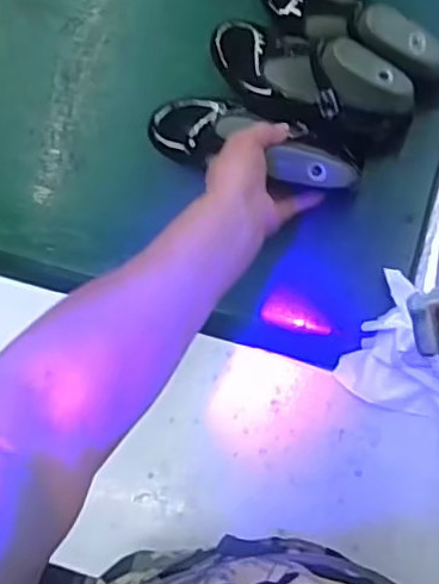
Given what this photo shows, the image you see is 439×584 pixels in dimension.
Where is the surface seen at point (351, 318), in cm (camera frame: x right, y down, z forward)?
(14.2, 2.8, 71.3)

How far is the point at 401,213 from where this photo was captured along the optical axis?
693 millimetres

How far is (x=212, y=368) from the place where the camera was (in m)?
0.669

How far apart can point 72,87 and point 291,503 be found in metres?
0.506

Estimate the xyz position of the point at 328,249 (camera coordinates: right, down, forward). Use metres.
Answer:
(0.118, -0.046, 0.710)

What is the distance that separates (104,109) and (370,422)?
44.9 centimetres

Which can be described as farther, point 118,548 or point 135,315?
point 118,548

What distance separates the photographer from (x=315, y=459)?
64.6cm

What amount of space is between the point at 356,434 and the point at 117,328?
29.9 centimetres

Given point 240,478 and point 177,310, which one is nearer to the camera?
point 177,310

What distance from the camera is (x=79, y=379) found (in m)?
0.411

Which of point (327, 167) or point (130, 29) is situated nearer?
point (327, 167)

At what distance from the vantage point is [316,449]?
0.646 metres

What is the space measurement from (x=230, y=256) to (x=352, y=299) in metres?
0.222

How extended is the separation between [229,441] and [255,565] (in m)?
0.285

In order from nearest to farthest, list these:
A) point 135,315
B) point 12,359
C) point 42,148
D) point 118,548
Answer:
point 12,359 → point 135,315 → point 118,548 → point 42,148

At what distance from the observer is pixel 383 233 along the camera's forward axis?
2.296 ft

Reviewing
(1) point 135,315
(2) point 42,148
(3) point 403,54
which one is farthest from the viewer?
(2) point 42,148

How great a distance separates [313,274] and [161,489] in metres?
0.260

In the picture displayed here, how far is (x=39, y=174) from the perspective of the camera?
76.7 centimetres

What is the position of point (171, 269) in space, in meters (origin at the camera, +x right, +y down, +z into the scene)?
(-0.032, -0.017, 0.480)

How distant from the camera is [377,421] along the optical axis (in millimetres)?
633

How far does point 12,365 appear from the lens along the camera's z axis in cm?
39.8
